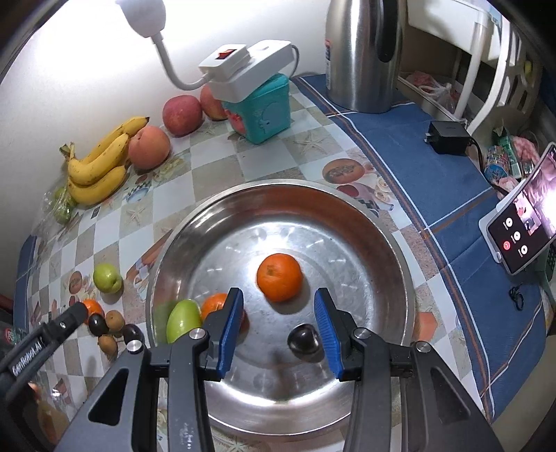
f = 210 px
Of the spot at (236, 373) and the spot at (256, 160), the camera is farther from the spot at (256, 160).
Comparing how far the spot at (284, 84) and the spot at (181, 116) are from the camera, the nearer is the spot at (284, 84).
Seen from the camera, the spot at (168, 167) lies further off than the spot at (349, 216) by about 103 mm.
